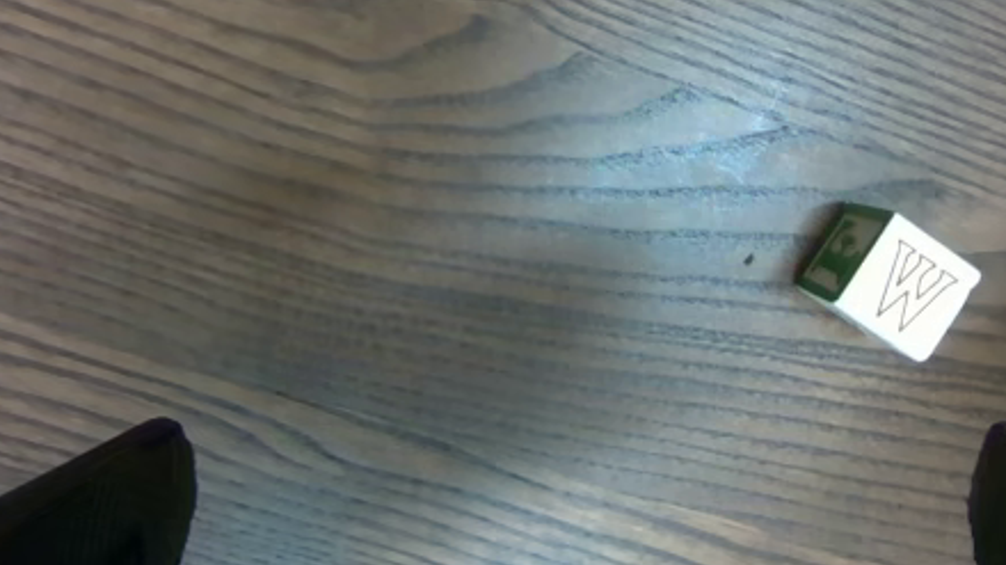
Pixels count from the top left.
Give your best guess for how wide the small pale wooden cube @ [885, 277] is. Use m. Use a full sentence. For the small pale wooden cube @ [885, 277], the width is 0.039 metres.
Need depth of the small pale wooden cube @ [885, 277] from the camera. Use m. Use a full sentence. Seen from the camera, the small pale wooden cube @ [885, 277] lies at a depth of 0.195 metres.
